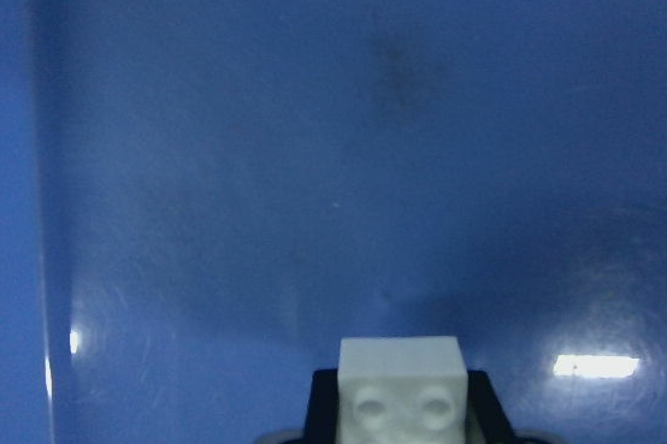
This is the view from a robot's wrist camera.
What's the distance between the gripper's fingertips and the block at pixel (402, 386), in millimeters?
26 millimeters
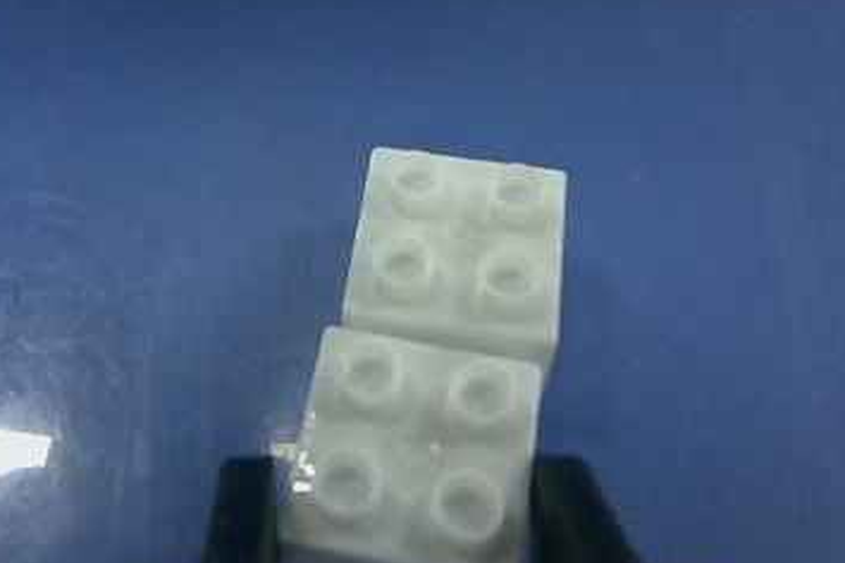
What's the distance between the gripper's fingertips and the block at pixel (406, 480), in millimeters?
13 millimeters
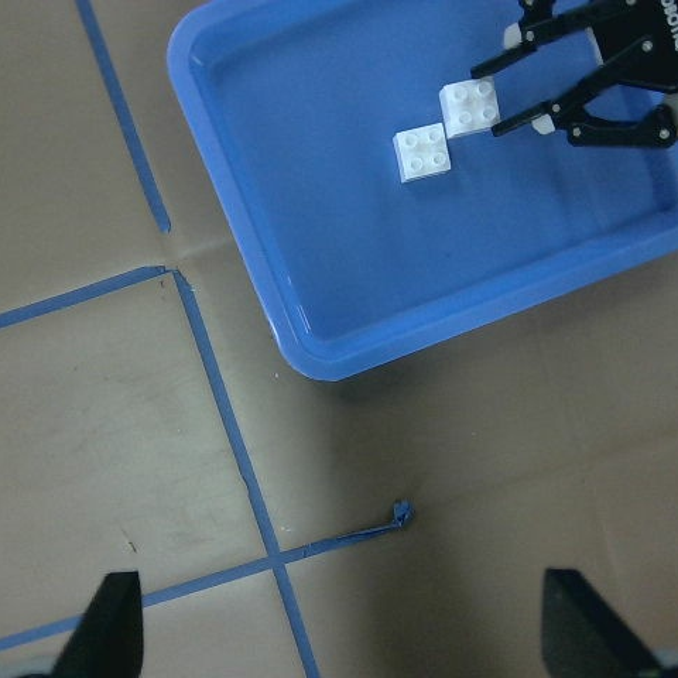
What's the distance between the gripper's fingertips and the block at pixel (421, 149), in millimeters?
356 millimeters
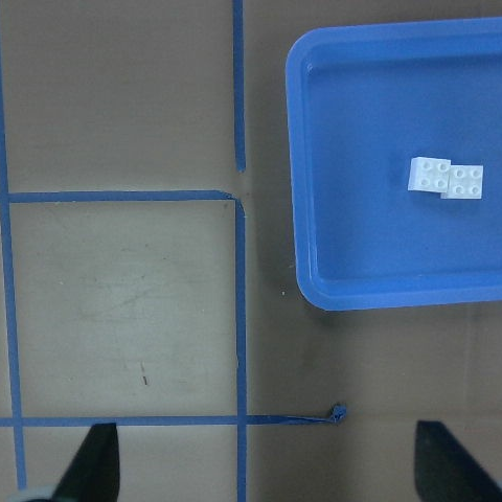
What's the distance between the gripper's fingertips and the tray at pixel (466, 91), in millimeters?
447 millimeters
